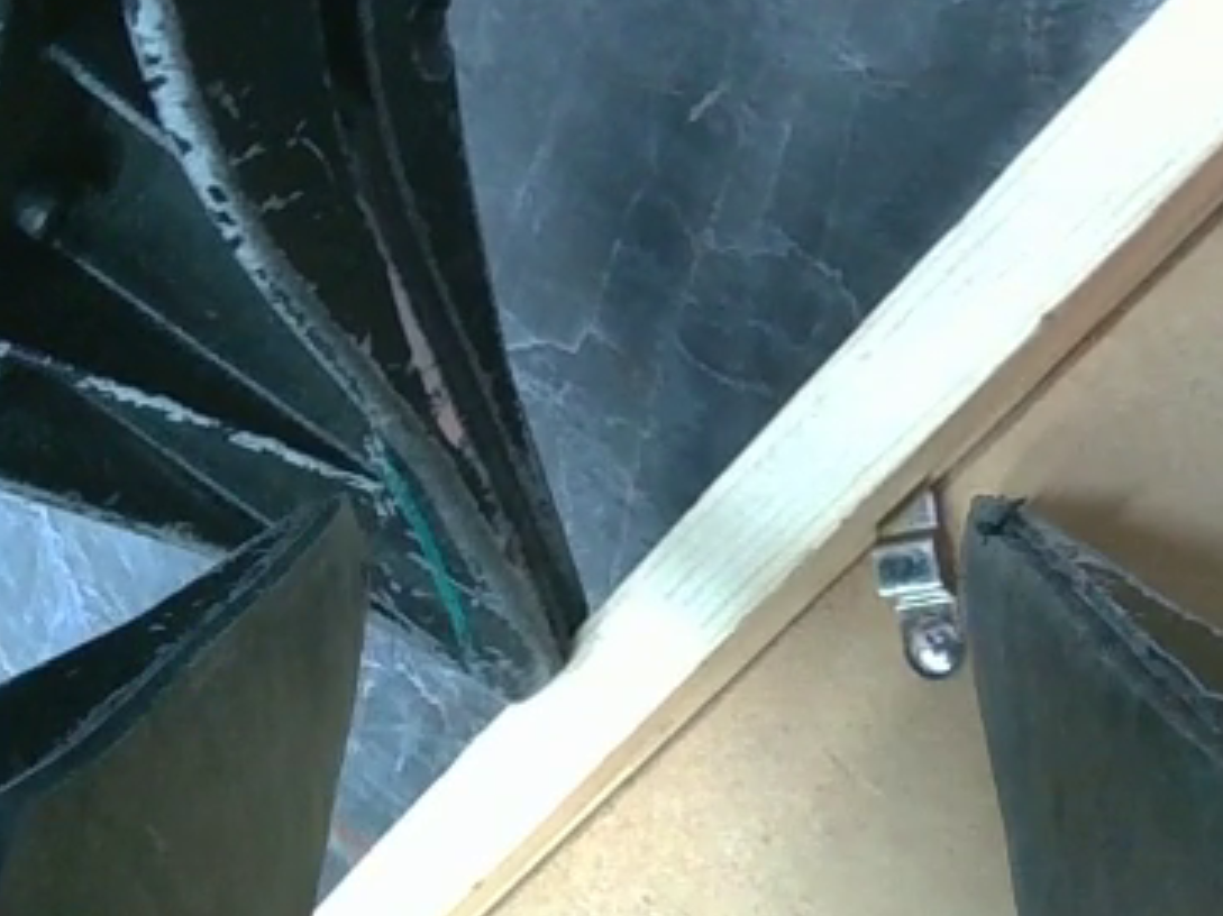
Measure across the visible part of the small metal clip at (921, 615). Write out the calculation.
Real span ≈ 1.9 cm
Edge pixels: (900, 508), (934, 676)
Span in pixels = √((934 − 900)² + (676 − 508)²) = 171 px
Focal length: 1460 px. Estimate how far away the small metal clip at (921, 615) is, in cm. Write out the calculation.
Distance from the camera = focal length × real span ÷ span in pixels = 1460 × 1.9 ÷ 171 = 16.2 cm
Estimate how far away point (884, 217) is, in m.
0.177
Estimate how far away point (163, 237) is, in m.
0.148
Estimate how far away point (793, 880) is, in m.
0.169
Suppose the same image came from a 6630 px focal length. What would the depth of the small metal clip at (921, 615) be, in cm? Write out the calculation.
Distance from the camera = focal length × real span ÷ span in pixels = 6630 × 1.9 ÷ 171 = 73.7 cm
